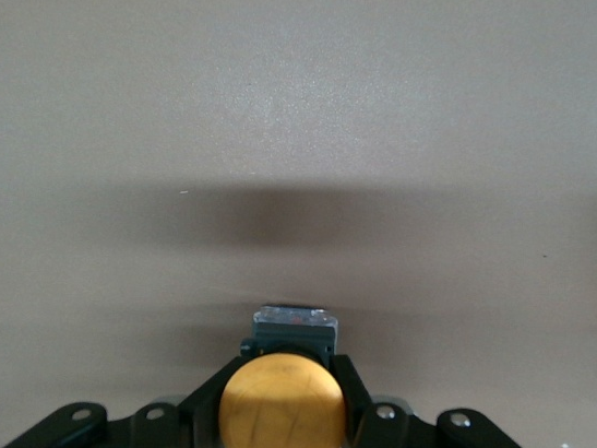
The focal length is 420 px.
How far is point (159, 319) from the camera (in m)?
0.206
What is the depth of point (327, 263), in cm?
20.5
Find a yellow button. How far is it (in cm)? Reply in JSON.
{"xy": [281, 408], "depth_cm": 12.2}
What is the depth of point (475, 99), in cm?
19.6
